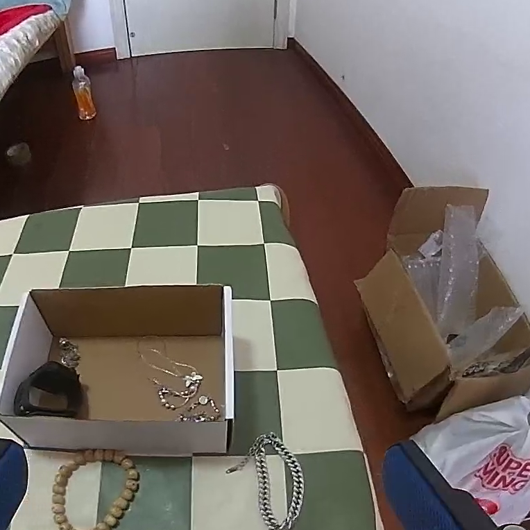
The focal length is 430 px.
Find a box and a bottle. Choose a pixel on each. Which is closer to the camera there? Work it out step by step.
Box: at (108, 323), depth ≈ 38.0 cm
Bottle: at (81, 82), depth ≈ 138.8 cm
Depths: 38.0 < 138.8
Answer: box
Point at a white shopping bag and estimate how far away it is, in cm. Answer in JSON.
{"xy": [485, 451], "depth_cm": 55.9}
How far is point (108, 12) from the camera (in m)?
1.704
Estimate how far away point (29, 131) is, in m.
1.486
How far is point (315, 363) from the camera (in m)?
0.374
